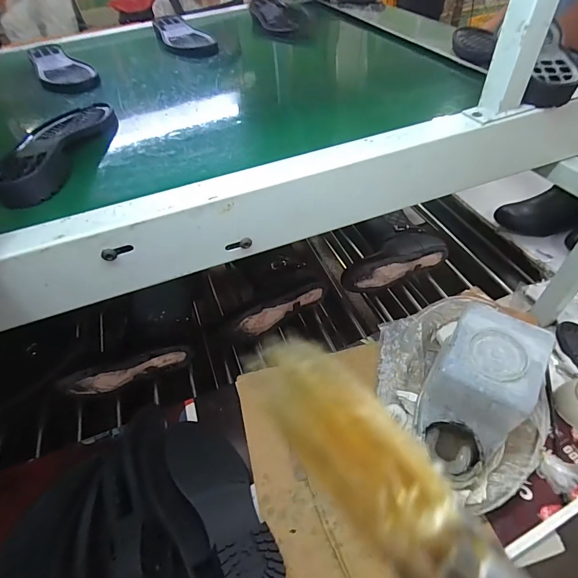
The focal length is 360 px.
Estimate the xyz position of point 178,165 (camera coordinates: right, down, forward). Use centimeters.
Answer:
(-12.5, -14.0, 40.3)

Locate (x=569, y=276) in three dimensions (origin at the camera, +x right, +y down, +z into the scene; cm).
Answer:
(41.7, -1.8, 53.0)

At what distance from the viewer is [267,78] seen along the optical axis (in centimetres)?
58.9

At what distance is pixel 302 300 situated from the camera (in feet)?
2.268

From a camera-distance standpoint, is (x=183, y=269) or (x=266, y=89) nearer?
(x=183, y=269)

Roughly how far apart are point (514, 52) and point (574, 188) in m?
0.223

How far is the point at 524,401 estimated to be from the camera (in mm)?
376

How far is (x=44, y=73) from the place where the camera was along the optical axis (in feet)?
2.102

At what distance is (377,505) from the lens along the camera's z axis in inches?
16.94

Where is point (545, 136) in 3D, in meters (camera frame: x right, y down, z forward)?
(0.334, -0.198, 0.465)

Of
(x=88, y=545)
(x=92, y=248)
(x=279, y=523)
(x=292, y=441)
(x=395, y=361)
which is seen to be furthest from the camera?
(x=395, y=361)

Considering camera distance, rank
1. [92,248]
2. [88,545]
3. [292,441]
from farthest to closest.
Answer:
[292,441] → [88,545] → [92,248]

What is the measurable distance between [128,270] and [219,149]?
0.177 metres

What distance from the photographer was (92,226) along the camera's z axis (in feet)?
1.051

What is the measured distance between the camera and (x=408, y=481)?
0.439m

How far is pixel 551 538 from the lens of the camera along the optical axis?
16.60 inches

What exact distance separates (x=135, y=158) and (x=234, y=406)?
14.61 inches

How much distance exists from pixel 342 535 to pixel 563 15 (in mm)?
1083

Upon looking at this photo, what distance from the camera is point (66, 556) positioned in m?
0.365

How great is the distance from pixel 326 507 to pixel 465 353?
251 mm

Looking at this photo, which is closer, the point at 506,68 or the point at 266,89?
the point at 506,68

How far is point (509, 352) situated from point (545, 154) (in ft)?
0.906

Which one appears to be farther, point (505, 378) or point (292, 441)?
point (292, 441)
